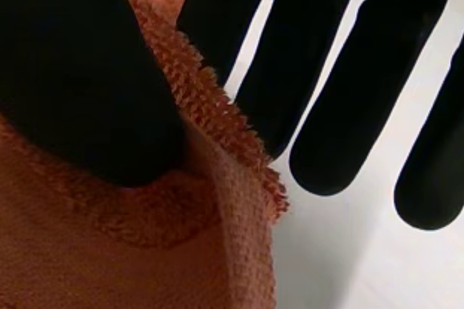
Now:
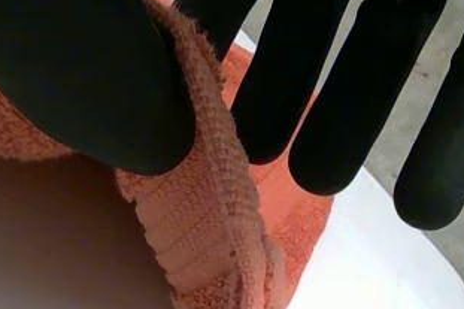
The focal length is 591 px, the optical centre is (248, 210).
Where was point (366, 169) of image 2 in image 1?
out of view
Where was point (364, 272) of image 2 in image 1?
out of view
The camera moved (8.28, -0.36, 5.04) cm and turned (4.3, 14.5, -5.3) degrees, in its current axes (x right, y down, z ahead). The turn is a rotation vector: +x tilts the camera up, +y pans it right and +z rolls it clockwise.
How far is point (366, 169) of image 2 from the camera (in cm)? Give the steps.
In image 1: out of view, so can't triangulate
Depth ≈ 65.0 cm
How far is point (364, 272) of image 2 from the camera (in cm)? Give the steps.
In image 1: out of view, so can't triangulate
Depth ≈ 43.7 cm
